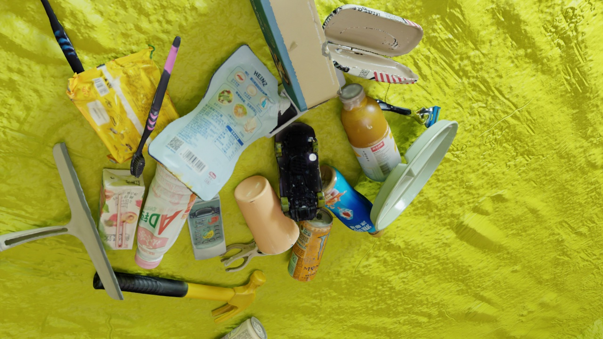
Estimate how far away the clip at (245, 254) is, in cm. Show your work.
Edge pixels: (223, 264), (256, 244)
Actual size ≈ 6.9 cm
Size in the image = √((256 − 223)² + (264 − 244)²) = 39 px
Focal length ≈ 430 px
Distance from the camera = focal length × actual size / size in the image = 430 × 6.9 / 39 = 76.1 cm
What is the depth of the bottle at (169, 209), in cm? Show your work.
Edge pixels: (177, 178), (146, 269)
Actual size ≈ 14.1 cm
Size in the image = √((177 − 146)² + (269 − 178)²) = 96 px
Distance from the camera = focal length × actual size / size in the image = 430 × 14.1 / 96 = 63.2 cm
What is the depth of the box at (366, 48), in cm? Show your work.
Edge pixels: (323, 31), (423, 31)
Actual size ≈ 13.8 cm
Size in the image = 423 − 323 = 100 px
Distance from the camera = focal length × actual size / size in the image = 430 × 13.8 / 100 = 59.3 cm
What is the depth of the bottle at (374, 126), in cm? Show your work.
Edge pixels: (344, 85), (386, 177)
Actual size ≈ 16.3 cm
Size in the image = √((386 − 344)² + (177 − 85)²) = 101 px
Distance from the camera = focal length × actual size / size in the image = 430 × 16.3 / 101 = 69.4 cm
